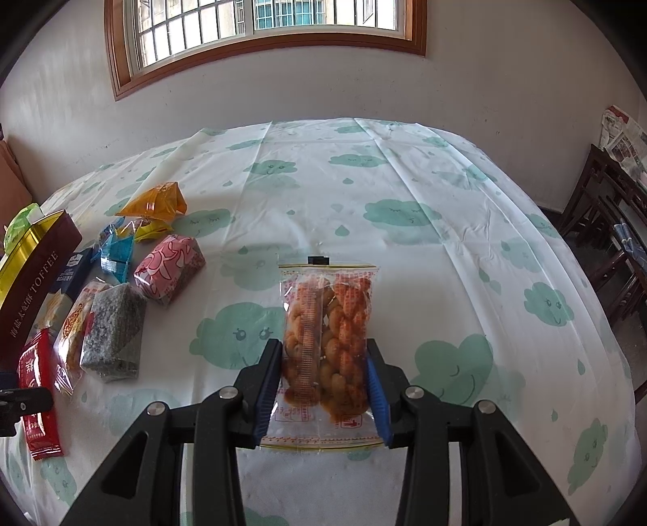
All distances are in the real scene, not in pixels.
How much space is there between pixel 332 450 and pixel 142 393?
0.11 m

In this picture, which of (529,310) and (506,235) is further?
(506,235)

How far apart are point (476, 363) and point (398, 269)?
0.08 metres

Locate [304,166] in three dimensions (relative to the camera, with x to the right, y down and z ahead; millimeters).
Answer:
(-17, -135, 274)

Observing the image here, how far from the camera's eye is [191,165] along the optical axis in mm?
311

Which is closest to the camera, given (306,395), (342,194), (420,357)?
(306,395)

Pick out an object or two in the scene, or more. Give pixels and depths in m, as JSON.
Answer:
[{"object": "desk", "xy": [404, 181], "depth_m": 0.248}]

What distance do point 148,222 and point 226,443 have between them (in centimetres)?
20.5

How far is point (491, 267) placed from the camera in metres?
0.17

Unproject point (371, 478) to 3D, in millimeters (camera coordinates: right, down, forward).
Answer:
(24, 90, 84)

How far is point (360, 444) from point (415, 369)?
50 millimetres

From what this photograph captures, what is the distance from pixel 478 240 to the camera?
0.18 metres

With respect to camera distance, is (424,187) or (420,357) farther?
(424,187)

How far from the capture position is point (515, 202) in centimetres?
23.3

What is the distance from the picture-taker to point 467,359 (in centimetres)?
12.0

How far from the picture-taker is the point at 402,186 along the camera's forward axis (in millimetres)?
240

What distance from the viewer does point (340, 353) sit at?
0.10 metres

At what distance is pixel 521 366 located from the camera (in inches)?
4.36
